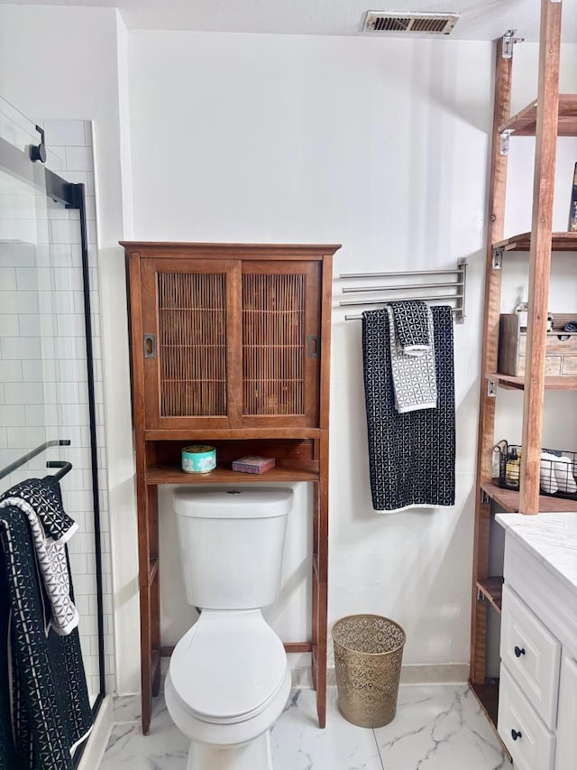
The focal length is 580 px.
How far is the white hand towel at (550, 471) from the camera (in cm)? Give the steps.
Opposite edges: (548, 452), (549, 494)
Actual size ~ 14.0 cm
Apparent size = sqrt((549 - 548)**2 + (494 - 452)**2) = 42 px
Depth = focal length * actual size / apparent size = 580 * 14.0 / 42 = 193.3 cm
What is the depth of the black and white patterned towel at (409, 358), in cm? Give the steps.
Opposite edges: (409, 302), (416, 411)
Actual size ~ 37.6 cm
Apparent size = sqrt((416 - 409)**2 + (411 - 302)**2) = 109 px
Depth = focal length * actual size / apparent size = 580 * 37.6 / 109 = 200.1 cm
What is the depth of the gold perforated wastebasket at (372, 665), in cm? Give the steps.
Opposite edges: (368, 614), (368, 728)
Actual size ~ 39.7 cm
Apparent size = 728 - 614 = 114 px
Depth = focal length * actual size / apparent size = 580 * 39.7 / 114 = 202.0 cm
